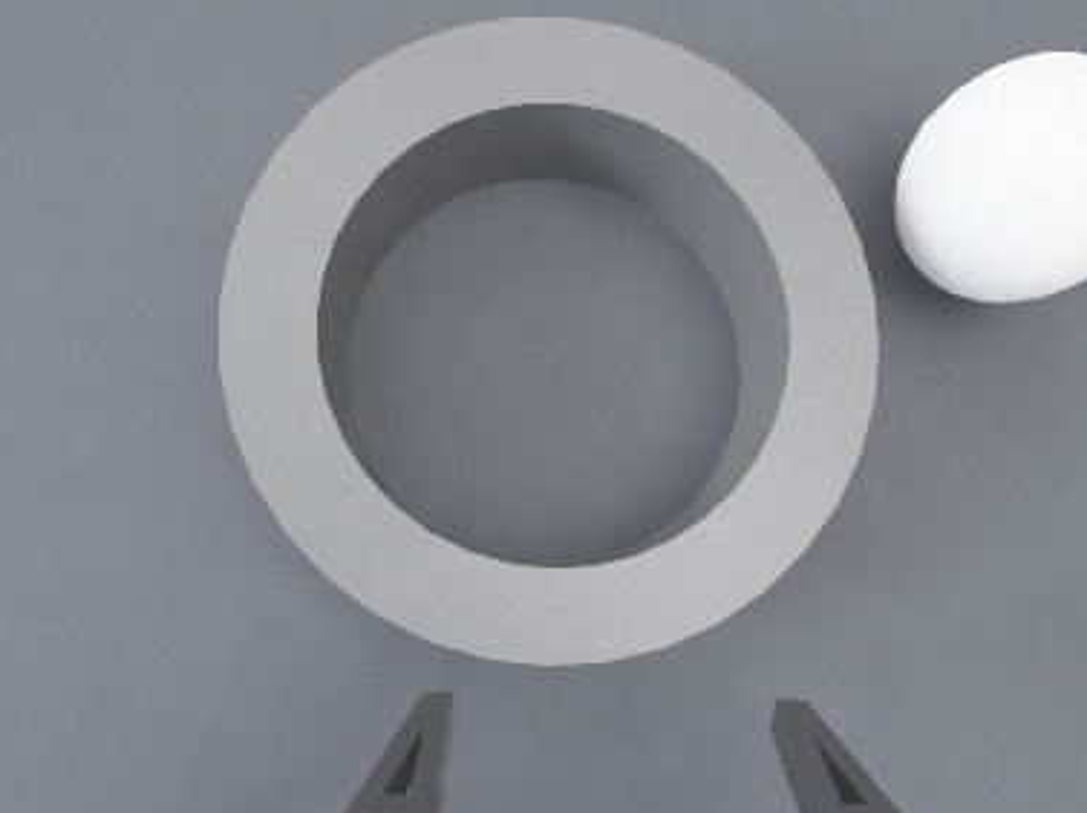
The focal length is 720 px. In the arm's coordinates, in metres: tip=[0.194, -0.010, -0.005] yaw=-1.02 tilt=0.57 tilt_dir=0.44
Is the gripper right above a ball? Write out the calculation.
Ball: at (1033, 177)
Spot straight below the gripper: (586, 675)
Gap right in the image ≈ 0.063 m
Gap up in the image ≈ 0.081 m
Image right, in the arm's axes = (cos(yaw), sin(yaw)) = (cos(-1.02), sin(-1.02)) = (0.523, -0.852)
Image up, in the arm's axes = (-sin(yaw), cos(yaw)) = (0.852, 0.523)
Move = gap right × image right + gap up × image up = 0.063 × (0.523, -0.852) + 0.081 × (0.852, 0.523) = (0.102, -0.011) m
Target = tip + move = (0.194, -0.010) + (0.102, -0.011) = (0.296, -0.021) m
Length of the move = √(0.102² + (-0.011)²) = 0.103 m
Lined up (within 0.02 m)? 0.103 ≥ 0.02, so no
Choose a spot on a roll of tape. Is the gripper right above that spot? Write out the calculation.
Roll of tape: at (627, 148)
Spot straight below the gripper: (586, 675)
Gap right in the image ≈ 0.004 m
Gap up in the image ≈ 0.094 m
Image right, in the arm's axes = (cos(yaw), sin(yaw)) = (cos(-1.02), sin(-1.02)) = (0.523, -0.852)
Image up, in the arm's axes = (-sin(yaw), cos(yaw)) = (0.852, 0.523)
Move = gap right × image right + gap up × image up = 0.004 × (0.523, -0.852) + 0.094 × (0.852, 0.523) = (0.082, 0.046) m
Target = tip + move = (0.194, -0.010) + (0.082, 0.046) = (0.276, 0.036) m
Length of the move = √(0.082² + 0.046²) = 0.094 m
Lined up (within 0.02 m)? 0.094 ≥ 0.02, so no
